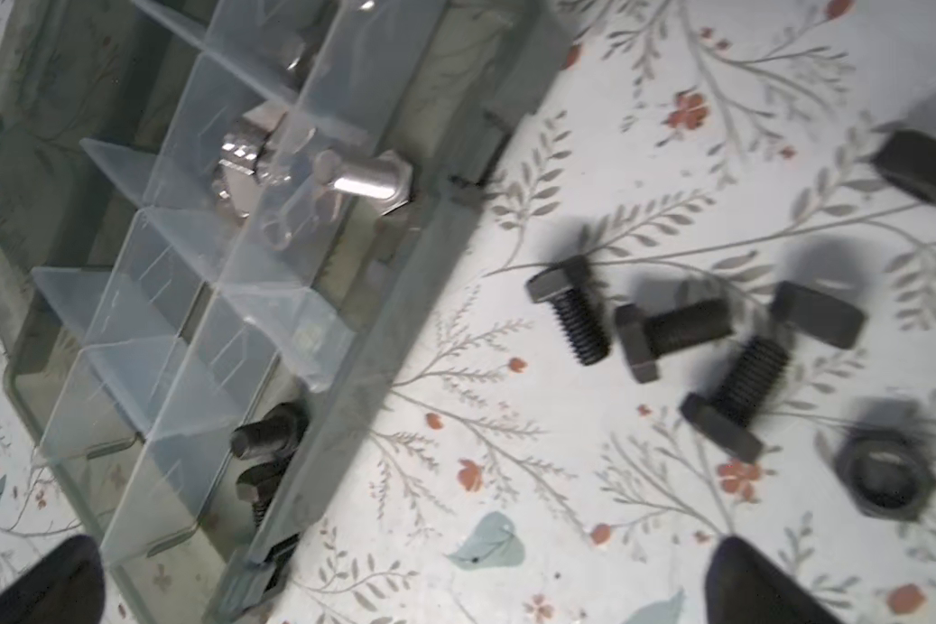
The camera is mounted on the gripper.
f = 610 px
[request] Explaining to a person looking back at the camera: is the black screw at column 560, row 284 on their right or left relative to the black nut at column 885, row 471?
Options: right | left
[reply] right
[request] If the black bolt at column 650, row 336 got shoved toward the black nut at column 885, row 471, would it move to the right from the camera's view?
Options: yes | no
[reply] yes
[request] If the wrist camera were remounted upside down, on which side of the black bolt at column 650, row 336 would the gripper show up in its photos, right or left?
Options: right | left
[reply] right
